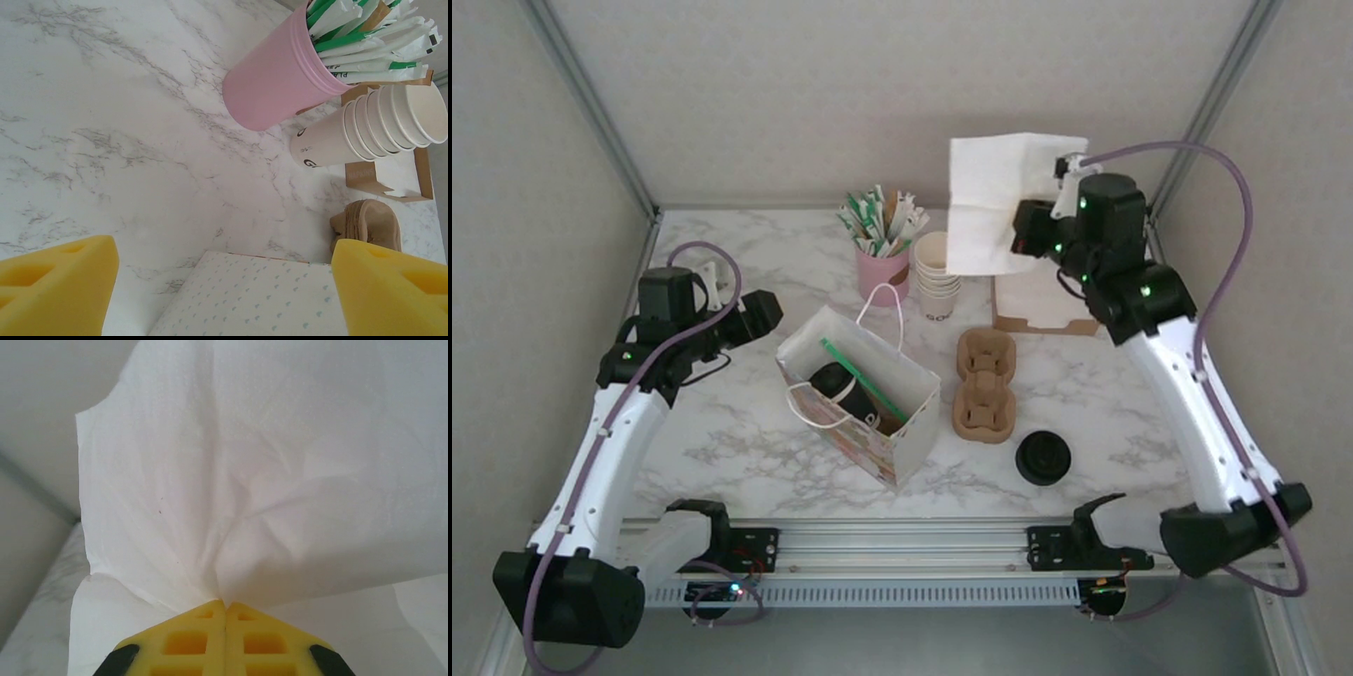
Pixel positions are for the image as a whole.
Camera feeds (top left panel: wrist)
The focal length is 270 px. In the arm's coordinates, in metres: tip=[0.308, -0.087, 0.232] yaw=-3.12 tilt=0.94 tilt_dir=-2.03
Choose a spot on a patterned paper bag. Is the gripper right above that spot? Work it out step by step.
Patterned paper bag: at (252, 297)
Where the gripper would land: (109, 246)
Gap right in the image ≈ 0.082 m
Gap up in the image ≈ -0.035 m
Image right, in the arm's axes = (cos(yaw), sin(yaw)) = (cos(-3.12), sin(-3.12)) = (-1.000, -0.022)
Image up, in the arm's axes = (-sin(yaw), cos(yaw)) = (0.022, -1.000)
Move = gap right * image right + gap up * image up = 0.082 * (-1.000, -0.022) + (-0.035) * (0.022, -1.000) = (-0.083, 0.033) m
Goal = tip + move = (0.308, -0.087) + (-0.083, 0.033) = (0.225, -0.054) m
Length of the move = sqrt((-0.083)^2 + 0.033^2) = 0.089 m
Lined up (within 0.02 m)? 0.089 >= 0.02, so no
